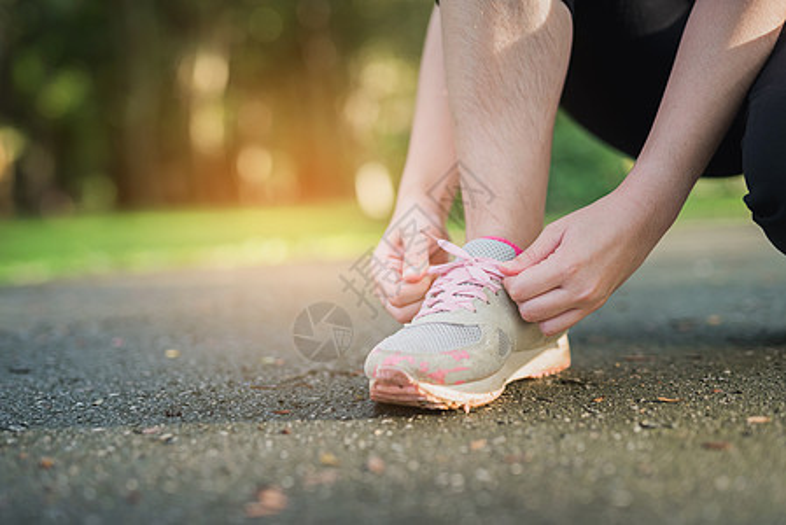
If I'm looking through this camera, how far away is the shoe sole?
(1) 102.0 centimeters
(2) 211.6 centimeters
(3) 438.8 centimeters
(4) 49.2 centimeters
1
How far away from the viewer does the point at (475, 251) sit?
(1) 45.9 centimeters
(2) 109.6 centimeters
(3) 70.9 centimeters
2
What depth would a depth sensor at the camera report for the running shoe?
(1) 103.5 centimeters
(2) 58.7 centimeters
1
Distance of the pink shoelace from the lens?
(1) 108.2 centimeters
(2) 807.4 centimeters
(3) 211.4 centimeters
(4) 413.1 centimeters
1
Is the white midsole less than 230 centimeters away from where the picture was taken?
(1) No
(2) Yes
2
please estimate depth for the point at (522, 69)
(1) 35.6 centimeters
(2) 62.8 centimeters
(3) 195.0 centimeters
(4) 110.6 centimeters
4
